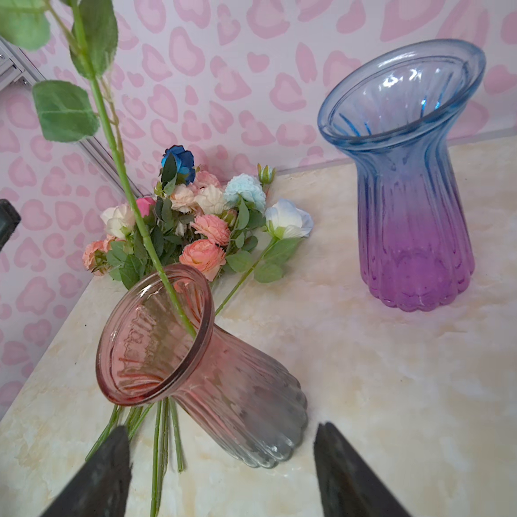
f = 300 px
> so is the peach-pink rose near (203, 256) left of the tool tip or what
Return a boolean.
True
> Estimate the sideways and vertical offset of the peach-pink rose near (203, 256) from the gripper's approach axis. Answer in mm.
Move 21 millimeters to the left and 105 millimeters down.
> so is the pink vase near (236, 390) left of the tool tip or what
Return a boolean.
False
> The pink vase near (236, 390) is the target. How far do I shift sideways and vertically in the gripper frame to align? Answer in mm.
The sideways and vertical offset from the gripper's axis to the pink vase near (236, 390) is 16 millimeters to the right and 103 millimeters down.
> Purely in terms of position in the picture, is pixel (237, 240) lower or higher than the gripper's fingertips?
In the picture, pixel (237, 240) appears higher than the gripper's fingertips.
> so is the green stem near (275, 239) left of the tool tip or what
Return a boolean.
False
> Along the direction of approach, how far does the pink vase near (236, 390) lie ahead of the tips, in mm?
Close to 114 millimeters.
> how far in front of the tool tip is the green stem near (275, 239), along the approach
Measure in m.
Still 0.374 meters.
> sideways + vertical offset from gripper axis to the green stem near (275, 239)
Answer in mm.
In the tool frame, pointing the fingers straight at the green stem near (275, 239) calls for a shift of 90 millimeters to the right and 84 millimeters down.
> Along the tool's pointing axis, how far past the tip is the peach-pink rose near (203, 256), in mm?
Estimated 363 millimeters.
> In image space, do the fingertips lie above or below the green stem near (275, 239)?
In the shot, the fingertips are below the green stem near (275, 239).
